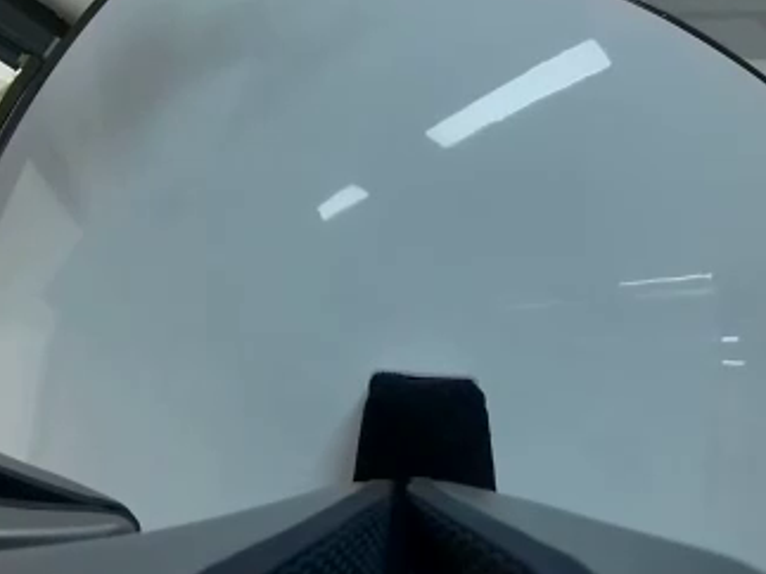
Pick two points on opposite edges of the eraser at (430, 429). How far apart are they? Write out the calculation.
Actual size ≈ 6.0 cm
Edge pixels: (362, 425), (489, 434)
Size in pixels = √((489 − 362)² + (434 − 425)²) = 127 px
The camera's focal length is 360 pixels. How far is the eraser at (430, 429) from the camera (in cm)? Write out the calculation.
Depth = focal length × actual size ÷ size in pixels = 360 × 6.0 ÷ 127 = 17.0 cm
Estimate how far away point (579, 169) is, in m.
0.247
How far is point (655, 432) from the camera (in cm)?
20.5
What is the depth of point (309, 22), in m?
0.255
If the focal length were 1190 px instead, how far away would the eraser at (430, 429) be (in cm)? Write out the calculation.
Depth = focal length × actual size ÷ size in pixels = 1190 × 6.0 ÷ 127 = 56.2 cm
